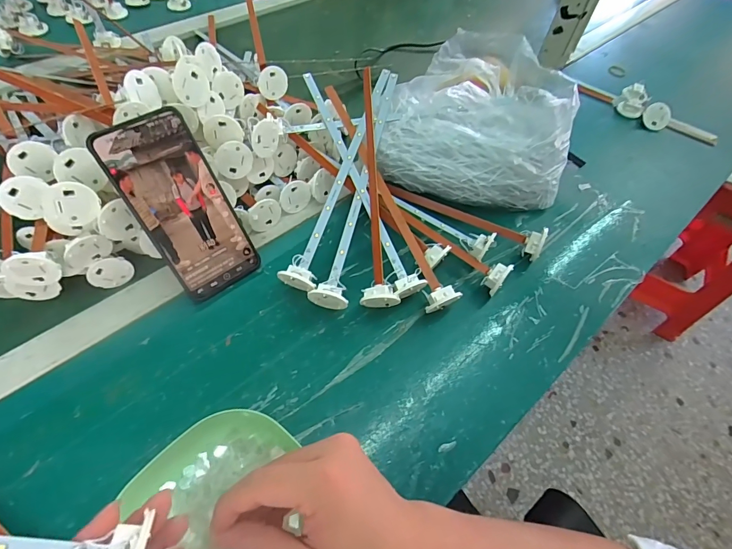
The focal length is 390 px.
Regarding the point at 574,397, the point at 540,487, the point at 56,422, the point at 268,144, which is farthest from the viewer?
the point at 574,397

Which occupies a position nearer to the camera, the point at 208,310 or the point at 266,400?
the point at 266,400

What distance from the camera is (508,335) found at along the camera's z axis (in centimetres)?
39.5

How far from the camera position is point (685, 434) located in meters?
1.132

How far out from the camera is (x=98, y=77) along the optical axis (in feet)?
1.385

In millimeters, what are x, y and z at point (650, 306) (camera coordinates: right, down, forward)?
(939, 105, 1287)

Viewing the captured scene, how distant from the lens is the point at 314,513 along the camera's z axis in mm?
203

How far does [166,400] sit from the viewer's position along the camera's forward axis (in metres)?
0.335

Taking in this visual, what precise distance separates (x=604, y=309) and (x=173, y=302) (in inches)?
17.82

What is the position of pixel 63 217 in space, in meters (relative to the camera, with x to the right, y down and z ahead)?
(-0.252, -0.048, 0.326)

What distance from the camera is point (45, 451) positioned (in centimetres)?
30.8

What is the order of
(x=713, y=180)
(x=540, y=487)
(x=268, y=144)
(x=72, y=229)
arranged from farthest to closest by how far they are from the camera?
(x=540, y=487) > (x=713, y=180) > (x=268, y=144) > (x=72, y=229)

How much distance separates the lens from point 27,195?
0.346 m

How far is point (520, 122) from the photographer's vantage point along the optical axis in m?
0.475

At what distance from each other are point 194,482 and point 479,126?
0.453m

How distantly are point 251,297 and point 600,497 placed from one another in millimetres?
1113

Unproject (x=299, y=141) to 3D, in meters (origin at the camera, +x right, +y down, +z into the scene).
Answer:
(-0.079, -0.158, 0.465)

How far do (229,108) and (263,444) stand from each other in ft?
1.203

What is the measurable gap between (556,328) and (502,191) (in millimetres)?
164

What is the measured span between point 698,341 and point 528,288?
4.313 ft

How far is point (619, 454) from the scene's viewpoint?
1.082 meters

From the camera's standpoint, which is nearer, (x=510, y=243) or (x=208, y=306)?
(x=208, y=306)
